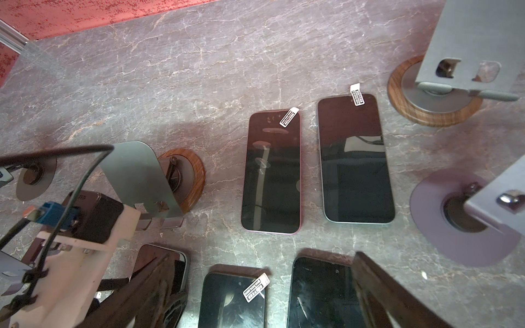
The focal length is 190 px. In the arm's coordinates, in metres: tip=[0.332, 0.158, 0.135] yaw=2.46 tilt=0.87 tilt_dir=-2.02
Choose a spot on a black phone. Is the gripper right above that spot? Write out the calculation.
Black phone: at (227, 310)
Going straight down, the gripper lands at: (285, 249)
Offset right in the image ≈ -0.063 m
Offset up in the image ≈ -0.055 m
Image right, in the arm's axes = (cos(yaw), sin(yaw)) = (cos(2.46), sin(2.46)) = (-0.777, 0.630)
Image up, in the arm's axes = (-sin(yaw), cos(yaw)) = (-0.630, -0.777)
Move = offset right × image right + offset up × image up = -0.063 × (-0.777, 0.630) + (-0.055) × (-0.630, -0.777) = (0.084, 0.003) m
Target = tip + move = (0.332, 0.158) + (0.084, 0.003) = (0.416, 0.161) m
Length of the move = √(0.084² + 0.003²) = 0.084 m
Lined up (within 0.02 m)? 0.084 ≥ 0.02, so no
